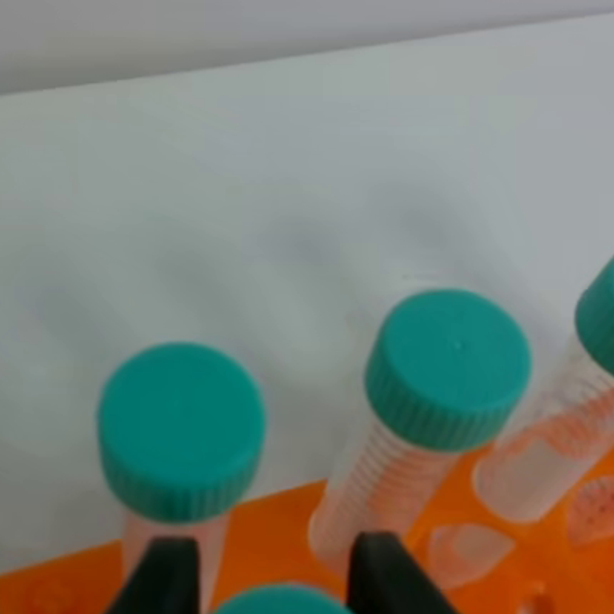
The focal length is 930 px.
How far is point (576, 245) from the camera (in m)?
0.311
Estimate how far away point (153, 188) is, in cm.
30.0
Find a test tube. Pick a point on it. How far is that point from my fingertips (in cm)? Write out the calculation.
Where the fingertips would meet: at (275, 601), depth ≈ 12.4 cm
Test tube: at (182, 419), depth ≈ 12.6 cm
Forward = object depth - fingertip depth = 12.6 - 12.4 = 0.2 cm
Right of the fingertips ≈ -1.3 cm
Down from the fingertips ≈ -2.4 cm
Distance = sqrt(forward^2 + right^2 + down^2) = sqrt(0.2^2 + (-1.3)^2 + (-2.4)^2) = 2.7 cm
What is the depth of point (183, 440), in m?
0.124
